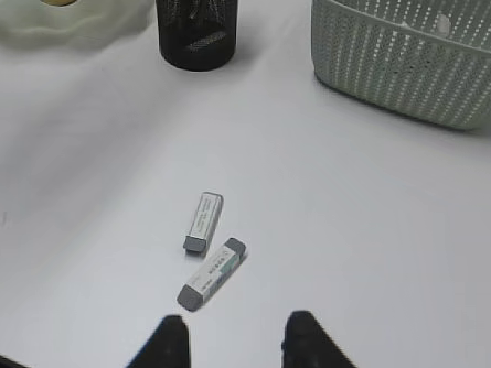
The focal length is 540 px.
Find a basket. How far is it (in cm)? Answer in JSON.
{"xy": [437, 61], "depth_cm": 43.0}
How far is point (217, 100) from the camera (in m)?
0.488
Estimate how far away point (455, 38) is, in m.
0.541
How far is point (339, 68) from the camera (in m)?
0.481
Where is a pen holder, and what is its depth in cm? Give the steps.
Location: (196, 28)
Edges: (159, 35), (235, 35)
Size in the image = 235 - 159 = 76 px
True size ≈ 7.0 cm
Depth = focal length * true size / size in the image = 540 * 7.0 / 76 = 49.7 cm
